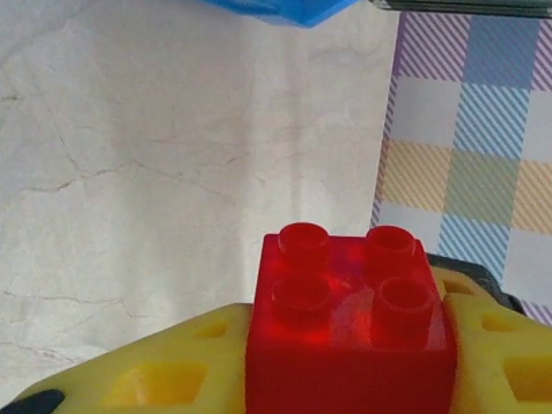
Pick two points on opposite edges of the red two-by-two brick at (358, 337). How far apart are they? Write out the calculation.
True size ≈ 2.9 cm
Edges: (249, 337), (453, 337)
Size in pixels = 453 - 249 = 204 px
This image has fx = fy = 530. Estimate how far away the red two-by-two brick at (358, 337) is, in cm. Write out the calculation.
Distance from the camera = focal length × true size / size in pixels = 530 × 2.9 / 204 = 7.5 cm
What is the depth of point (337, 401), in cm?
7.9
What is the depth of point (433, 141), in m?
0.71
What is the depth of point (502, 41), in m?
0.68
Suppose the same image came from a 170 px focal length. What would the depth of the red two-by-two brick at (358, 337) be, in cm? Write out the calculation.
Distance from the camera = focal length × true size / size in pixels = 170 × 2.9 / 204 = 2.4 cm
